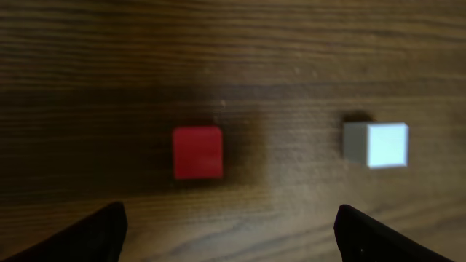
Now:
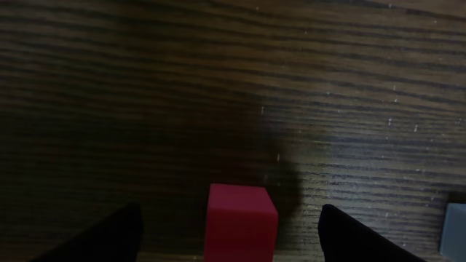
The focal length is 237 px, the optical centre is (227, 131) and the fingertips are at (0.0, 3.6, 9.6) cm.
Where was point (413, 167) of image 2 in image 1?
[317, 101]
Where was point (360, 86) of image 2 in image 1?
[273, 48]
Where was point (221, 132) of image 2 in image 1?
[180, 89]
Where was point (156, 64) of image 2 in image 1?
[127, 44]
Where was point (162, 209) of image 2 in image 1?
[144, 150]
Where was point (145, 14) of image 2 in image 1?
[114, 8]
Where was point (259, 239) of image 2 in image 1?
[212, 149]
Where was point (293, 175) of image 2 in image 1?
[235, 115]
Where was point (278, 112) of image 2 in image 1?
[219, 71]
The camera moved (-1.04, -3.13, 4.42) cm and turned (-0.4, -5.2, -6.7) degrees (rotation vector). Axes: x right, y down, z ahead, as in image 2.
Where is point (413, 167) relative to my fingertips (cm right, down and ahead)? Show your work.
In image 1: (317, 101)
Lens distortion: small
Corrected for the turn = (317, 101) rotated by (0.4, 5.2, 6.7) degrees = (346, 111)
Parallax in x = 346 − 413 = -67 px
Pixels from centre = 346 − 227 = 119 px
Depth = (focal length × move right − pixels from centre × move ahead) ÷ parallax = (237 × (-1.04) − 119 × 4.42) ÷ (-67) = (-246.48 − 525.98) ÷ (-67) = -772.46 ÷ (-67) = 11.5 cm
Right of the camera = (x − centre x) × depth ÷ focal length = (413 − 227) × 11.5 ÷ 237 = 9.0 cm
Down from the camera = (y − centre y) × depth ÷ focal length = (167 − 131) × 11.5 ÷ 237 = 1.7 cm
From the fingertips = (right, down, depth) − fingertips = (9.0, 1.7, 11.5) − (0.0, 3.6, 9.6) = (9.0, -1.9, 1.9) cm
Between the fingers? no
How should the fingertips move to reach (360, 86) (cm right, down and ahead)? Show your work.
In image 1: (273, 48)
Lens distortion: small
Corrected for the turn = (273, 48) rotated by (0.4, 5.2, 6.7) degrees = (306, 51)
Parallax in x = 306 − 360 = -54 px
Pixels from centre = 306 − 227 = 79 px
Depth = (focal length × move right − pixels from centre × move ahead) ÷ parallax = (237 × (-1.04) − 79 × 4.42) ÷ (-54) = (-246.48 − 349.18) ÷ (-54) = -595.66 ÷ (-54) = 11.0 cm
Right of the camera = (x − centre x) × depth ÷ focal length = (360 − 227) × 11.0 ÷ 237 = 6.2 cm
Down from the camera = (y − centre y) × depth ÷ focal length = (86 − 131) × 11.0 ÷ 237 = -2.1 cm
From the fingertips = (right, down, depth) − fingertips = (6.2, -2.1, 11.0) − (0.0, 3.6, 9.6) = (6.2, -5.7, 1.4) cm
Between the fingers? no
